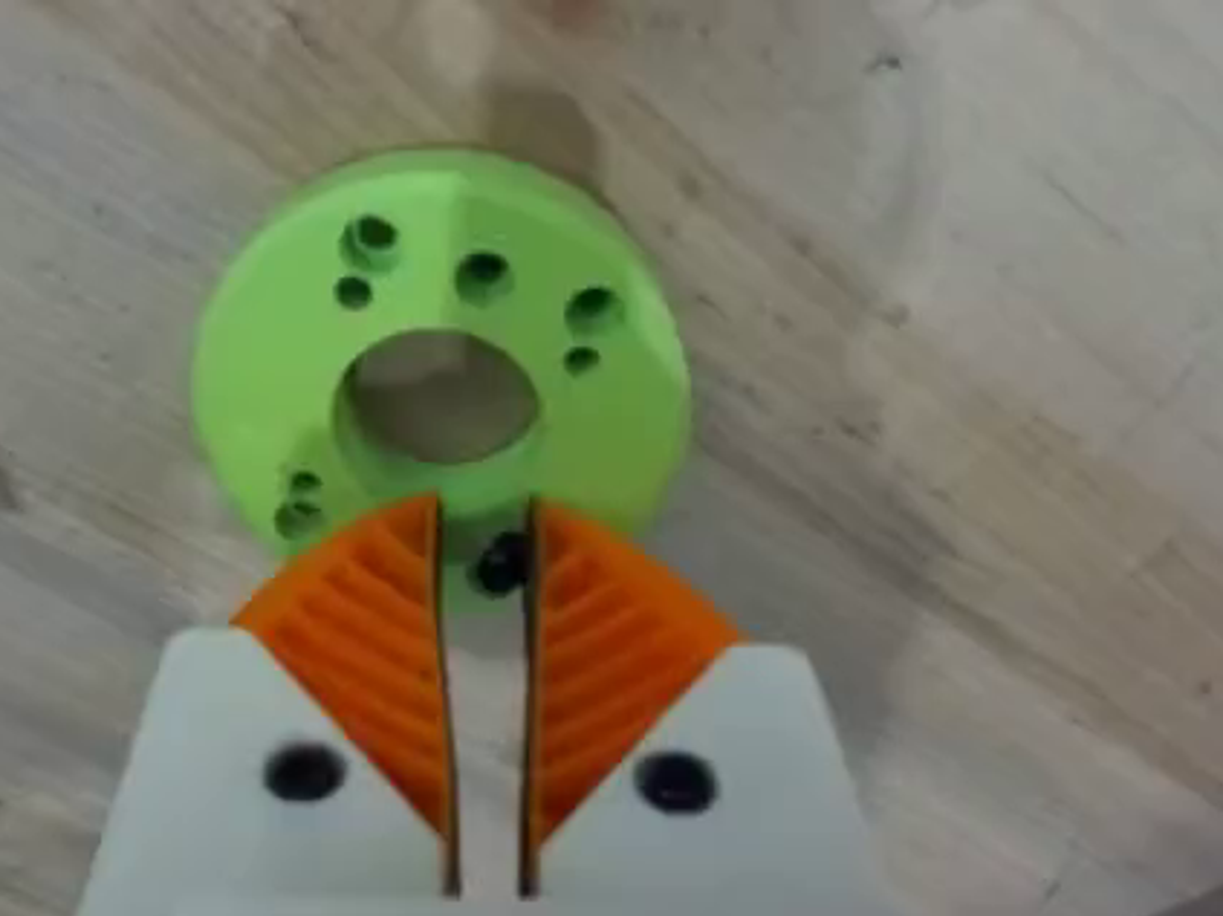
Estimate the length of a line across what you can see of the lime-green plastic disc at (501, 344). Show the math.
True size ≈ 8.4 cm
Edge pixels: (198, 415), (665, 306)
Size in pixels = √((665 - 198)² + (415 - 306)²) = 480 px
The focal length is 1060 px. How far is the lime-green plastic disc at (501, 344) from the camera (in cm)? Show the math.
Depth = focal length × true size / size in pixels = 1060 × 8.4 / 480 = 18.6 cm
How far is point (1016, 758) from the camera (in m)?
0.255
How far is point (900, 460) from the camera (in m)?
0.211
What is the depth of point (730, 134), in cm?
17.9
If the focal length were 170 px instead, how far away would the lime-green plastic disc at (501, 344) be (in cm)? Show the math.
Depth = focal length × true size / size in pixels = 170 × 8.4 / 480 = 3.0 cm
